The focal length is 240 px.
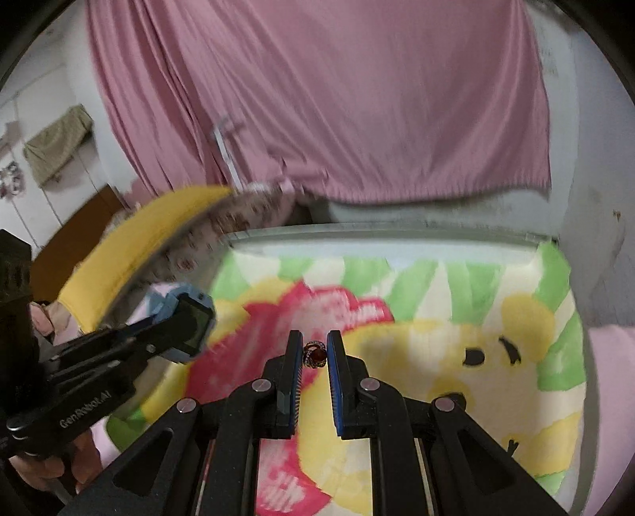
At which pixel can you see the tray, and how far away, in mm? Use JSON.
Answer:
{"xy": [436, 232], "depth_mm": 198}

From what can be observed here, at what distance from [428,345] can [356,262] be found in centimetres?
10.8

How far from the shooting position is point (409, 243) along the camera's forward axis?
8.30 inches

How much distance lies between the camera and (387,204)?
1.121m

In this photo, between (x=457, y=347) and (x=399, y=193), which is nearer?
(x=457, y=347)

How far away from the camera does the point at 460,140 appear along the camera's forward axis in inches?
29.05

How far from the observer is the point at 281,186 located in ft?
3.189

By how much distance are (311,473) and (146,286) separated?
0.611 m

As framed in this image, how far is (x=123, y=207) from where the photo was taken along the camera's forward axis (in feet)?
6.153

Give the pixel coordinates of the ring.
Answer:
(315,354)

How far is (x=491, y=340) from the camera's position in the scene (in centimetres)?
14.0

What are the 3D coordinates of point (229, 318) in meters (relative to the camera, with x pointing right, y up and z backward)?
(-0.082, -0.040, -0.226)

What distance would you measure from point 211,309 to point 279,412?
0.121 m

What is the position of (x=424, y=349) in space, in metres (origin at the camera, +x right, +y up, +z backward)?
(0.078, -0.051, -0.154)

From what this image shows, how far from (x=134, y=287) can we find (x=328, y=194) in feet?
3.027

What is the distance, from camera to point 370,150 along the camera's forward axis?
934mm

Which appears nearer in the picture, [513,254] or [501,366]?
[501,366]

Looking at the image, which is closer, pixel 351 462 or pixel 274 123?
pixel 351 462

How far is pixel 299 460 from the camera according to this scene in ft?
0.404
